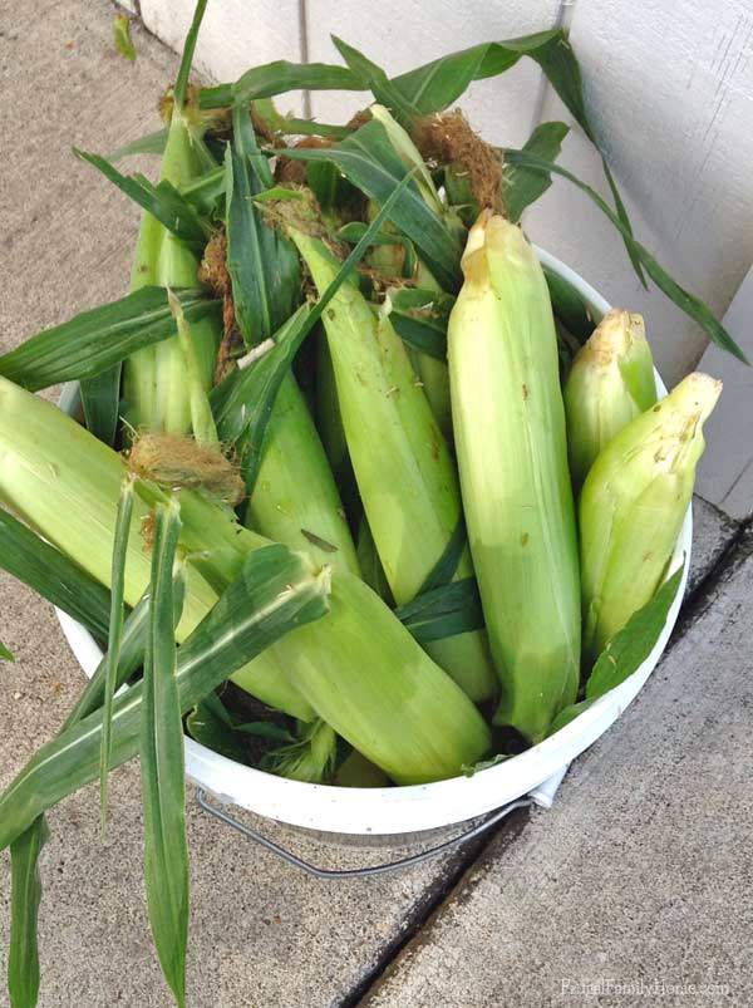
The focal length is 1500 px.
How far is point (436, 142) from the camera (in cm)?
73.7
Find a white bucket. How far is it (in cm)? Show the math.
Location: (419, 796)
Edge pixels: (224, 801), (675, 620)
Apparent span = √((675 - 224)² + (801 - 620)²) = 486 px
Physical span ≈ 21.6 cm
Distance from the camera = focal length · physical span / apparent span = 1500 · 21.6 / 486 = 66.7 cm
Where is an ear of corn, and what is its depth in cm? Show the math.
Location: (516, 473)
Edge pixels: (486, 214), (542, 737)
Apparent span = √((542 - 486)² + (737 - 214)²) = 526 px
Physical span ≈ 23.9 cm
Distance from the camera = focal length · physical span / apparent span = 1500 · 23.9 / 526 = 68.2 cm
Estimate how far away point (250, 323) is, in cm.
70.3
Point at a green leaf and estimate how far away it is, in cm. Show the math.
Location: (114, 634)
Edge pixels: (102, 827), (127, 476)
Apparent span = √((127 - 102)² + (827 - 476)²) = 352 px
Physical span ≈ 13.7 cm
Distance from the camera = focal length · physical span / apparent span = 1500 · 13.7 / 352 = 58.4 cm
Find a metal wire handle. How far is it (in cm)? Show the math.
Location: (369, 868)
Edge pixels: (211, 815), (532, 802)
Apparent span = √((532 - 211)² + (815 - 802)²) = 321 px
Physical span ≈ 18.7 cm
Distance from the camera = focal length · physical span / apparent span = 1500 · 18.7 / 321 = 87.4 cm
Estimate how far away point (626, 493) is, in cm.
67.2
